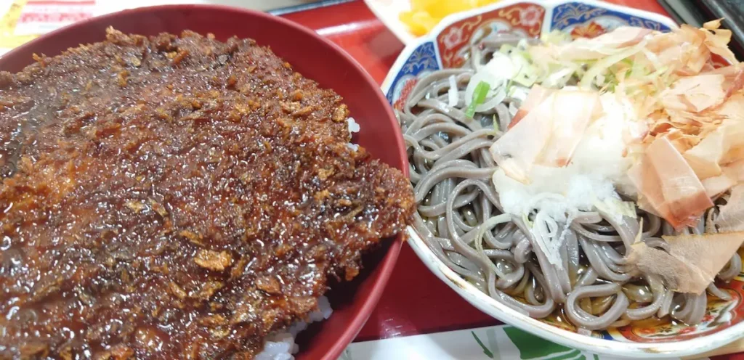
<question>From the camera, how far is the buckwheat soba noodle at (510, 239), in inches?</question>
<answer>Its depth is about 7.8 in.</answer>
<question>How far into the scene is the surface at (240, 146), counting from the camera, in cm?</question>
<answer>The camera is 15.2 cm from the surface at (240, 146).</answer>
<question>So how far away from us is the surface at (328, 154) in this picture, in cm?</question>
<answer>Around 15.5 cm.</answer>
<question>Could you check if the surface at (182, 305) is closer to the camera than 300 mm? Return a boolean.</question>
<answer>True</answer>
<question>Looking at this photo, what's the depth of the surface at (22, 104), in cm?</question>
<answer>It's roughly 15.7 cm from the lens.</answer>
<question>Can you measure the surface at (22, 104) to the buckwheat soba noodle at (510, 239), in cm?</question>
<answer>Roughly 17.1 cm in a straight line.</answer>
